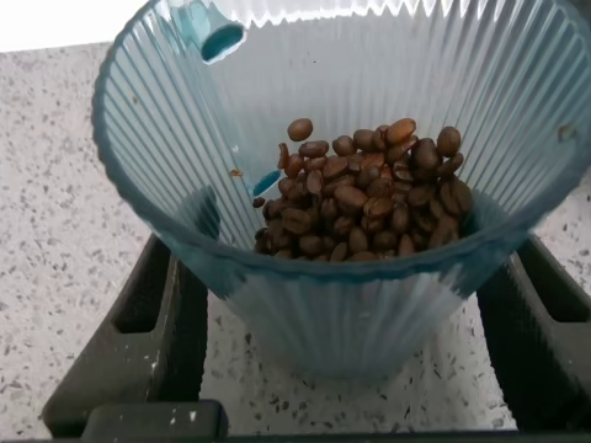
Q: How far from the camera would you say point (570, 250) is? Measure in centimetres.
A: 15.8 centimetres
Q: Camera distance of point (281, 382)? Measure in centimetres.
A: 14.5 centimetres
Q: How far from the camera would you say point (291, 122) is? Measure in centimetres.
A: 13.6 centimetres
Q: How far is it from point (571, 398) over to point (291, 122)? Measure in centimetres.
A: 10.6 centimetres
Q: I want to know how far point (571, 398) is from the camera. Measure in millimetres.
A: 66 millimetres
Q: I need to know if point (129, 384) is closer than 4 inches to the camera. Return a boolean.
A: true
